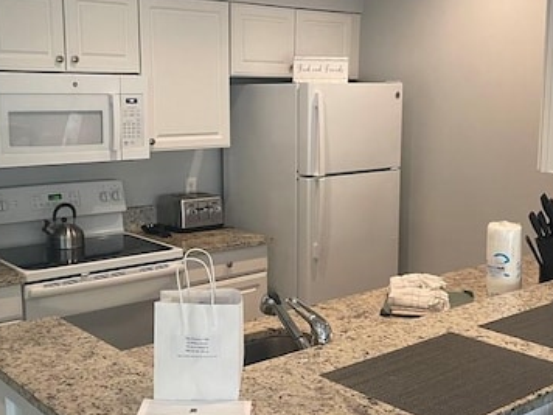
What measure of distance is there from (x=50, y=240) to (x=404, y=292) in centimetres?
177

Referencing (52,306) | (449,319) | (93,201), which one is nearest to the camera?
(449,319)

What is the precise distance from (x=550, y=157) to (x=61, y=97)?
79.6 inches

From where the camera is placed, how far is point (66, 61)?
3266 millimetres

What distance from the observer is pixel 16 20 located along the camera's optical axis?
312 centimetres

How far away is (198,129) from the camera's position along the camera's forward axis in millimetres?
3722

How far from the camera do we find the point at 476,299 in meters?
2.48

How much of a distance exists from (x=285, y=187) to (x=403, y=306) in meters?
1.68

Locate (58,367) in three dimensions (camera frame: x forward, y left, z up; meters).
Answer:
(1.60, 0.47, -0.35)

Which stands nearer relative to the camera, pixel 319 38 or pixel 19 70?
pixel 19 70

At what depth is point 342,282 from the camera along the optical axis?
386 centimetres

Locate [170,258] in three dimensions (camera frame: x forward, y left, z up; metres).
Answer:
(3.41, 0.49, -0.24)

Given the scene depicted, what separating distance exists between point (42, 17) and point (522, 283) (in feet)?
7.35

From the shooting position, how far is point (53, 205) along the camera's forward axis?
11.7 ft

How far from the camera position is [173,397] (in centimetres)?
141

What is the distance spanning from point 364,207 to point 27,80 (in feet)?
5.80

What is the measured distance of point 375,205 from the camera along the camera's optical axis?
393cm

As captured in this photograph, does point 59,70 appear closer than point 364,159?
Yes

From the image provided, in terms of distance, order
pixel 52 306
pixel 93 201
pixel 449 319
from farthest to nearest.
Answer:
pixel 93 201
pixel 52 306
pixel 449 319

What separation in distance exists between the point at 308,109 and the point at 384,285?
107 centimetres

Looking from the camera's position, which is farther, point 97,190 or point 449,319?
point 97,190

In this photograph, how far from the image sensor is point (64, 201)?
3.59 m

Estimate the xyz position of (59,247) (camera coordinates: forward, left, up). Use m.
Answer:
(3.25, 0.95, -0.18)
